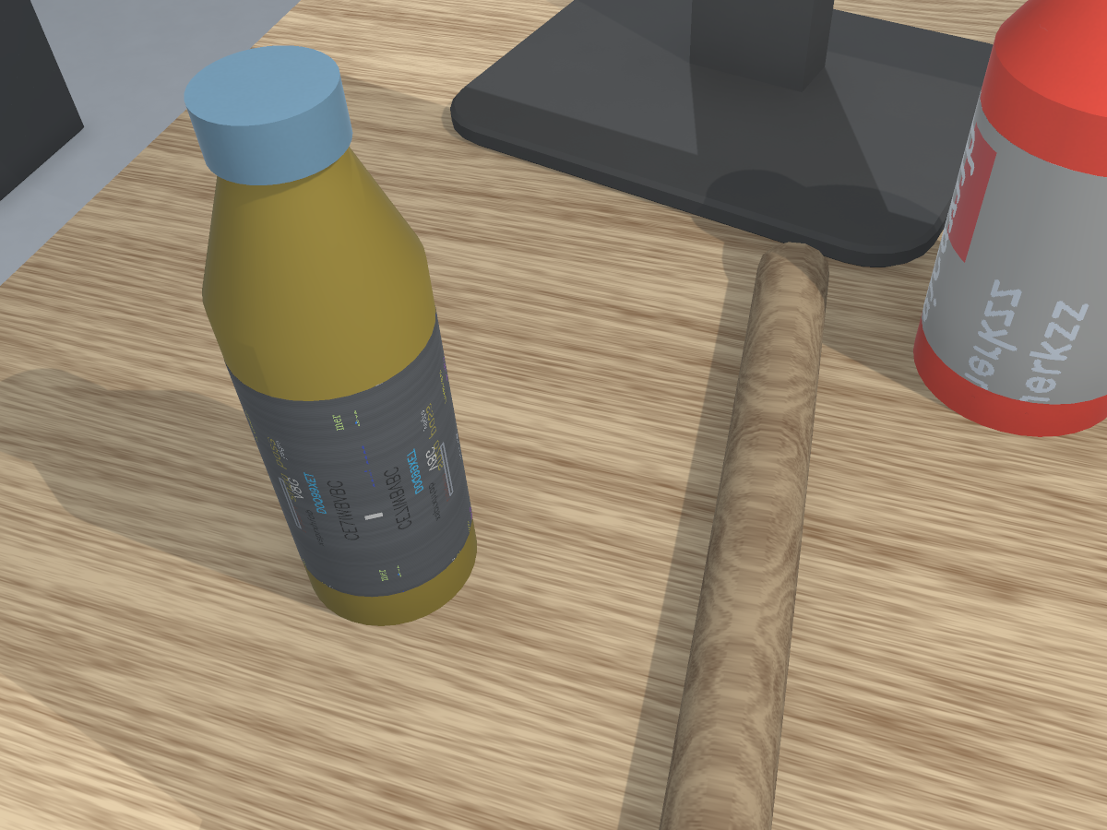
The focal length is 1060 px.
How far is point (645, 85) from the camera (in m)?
0.474
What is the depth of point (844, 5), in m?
0.536
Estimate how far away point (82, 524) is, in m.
0.332
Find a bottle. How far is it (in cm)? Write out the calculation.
Position in the image: (331, 338)
Edge pixels: (228, 372), (433, 295)
Size in pixels = √((433 - 228)² + (372 - 295)²) = 219 px
Actual size ≈ 4.9 cm
Depth = focal length · actual size / size in pixels = 1060 · 4.9 / 219 = 23.7 cm
